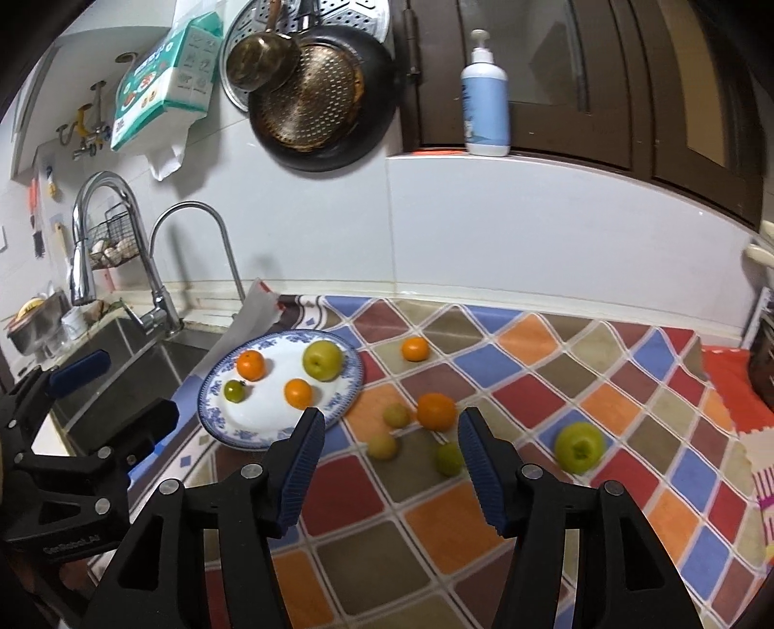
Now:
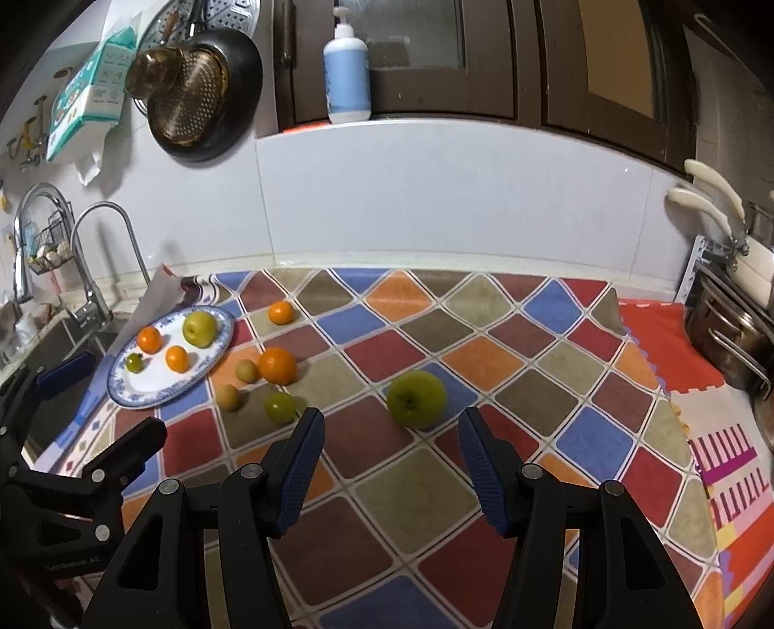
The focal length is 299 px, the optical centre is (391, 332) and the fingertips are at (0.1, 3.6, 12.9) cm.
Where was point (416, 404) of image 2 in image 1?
[587, 453]
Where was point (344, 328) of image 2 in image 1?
[482, 369]
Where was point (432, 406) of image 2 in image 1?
[596, 455]
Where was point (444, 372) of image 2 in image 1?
[585, 418]
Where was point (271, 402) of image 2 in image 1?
[438, 454]
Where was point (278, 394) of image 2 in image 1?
[439, 442]
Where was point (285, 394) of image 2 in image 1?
[446, 442]
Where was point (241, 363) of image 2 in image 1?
[391, 406]
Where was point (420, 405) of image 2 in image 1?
[590, 454]
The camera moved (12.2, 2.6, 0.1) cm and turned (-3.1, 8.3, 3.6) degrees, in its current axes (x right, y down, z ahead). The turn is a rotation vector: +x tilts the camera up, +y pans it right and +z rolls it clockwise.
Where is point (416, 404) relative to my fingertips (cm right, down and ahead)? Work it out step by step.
In image 1: (587, 453)
Lens distortion: too large to triangulate
Depth ≈ 22.7 cm
Right of the camera ≈ 2.0 cm
Down from the camera ≈ 5.6 cm
From the fingertips = (right, down, depth) − fingertips = (2.0, 5.6, 22.7) − (0.1, 3.6, 12.9) = (1.9, 2.0, 9.8) cm
Would the fingertips close on that exact spot? no
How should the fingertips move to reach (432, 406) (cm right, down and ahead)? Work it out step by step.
In image 1: (596, 455)
Lens distortion: too large to triangulate
Depth ≈ 22.6 cm
Right of the camera = (x − centre x) × depth / focal length = (432 − 391) × 22.6 / 299 = 3.1 cm
Down from the camera = (y − centre y) × depth / focal length = (406 − 332) × 22.6 / 299 = 5.6 cm
From the fingertips = (right, down, depth) − fingertips = (3.1, 5.6, 22.6) − (0.1, 3.6, 12.9) = (3.0, 2.0, 9.7) cm
Would the fingertips close on that exact spot? no
